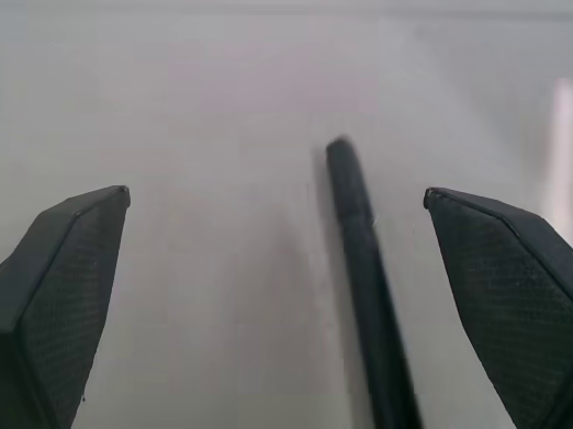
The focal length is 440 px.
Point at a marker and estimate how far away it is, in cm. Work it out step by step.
Position in the image: (359, 252)
Edge pixels: (350, 288), (387, 281)
Apparent span = √((387 - 350)² + (288 - 281)²) = 38 px
Actual span ≈ 1.1 cm
Depth = focal length × actual span / apparent span = 440 × 1.1 / 38 = 12.7 cm
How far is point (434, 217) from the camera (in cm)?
9.9
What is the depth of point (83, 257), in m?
0.076
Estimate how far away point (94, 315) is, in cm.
8.0
